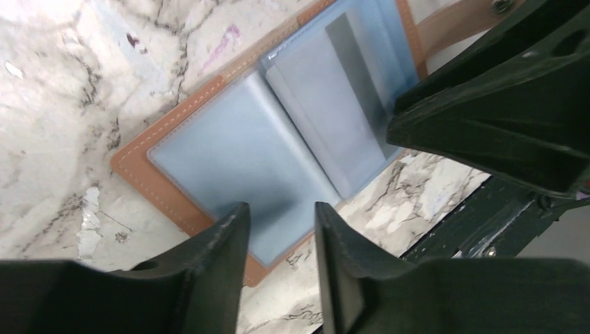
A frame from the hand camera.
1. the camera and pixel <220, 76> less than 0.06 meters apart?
No
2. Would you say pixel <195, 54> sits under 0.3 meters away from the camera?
Yes
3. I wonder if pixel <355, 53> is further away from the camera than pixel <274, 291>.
No
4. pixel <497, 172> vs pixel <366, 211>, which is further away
Pixel <366, 211>
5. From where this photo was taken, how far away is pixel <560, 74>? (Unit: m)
0.103 meters
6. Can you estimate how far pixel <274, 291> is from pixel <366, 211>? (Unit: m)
0.078 meters
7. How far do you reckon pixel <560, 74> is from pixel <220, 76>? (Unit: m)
0.128 meters
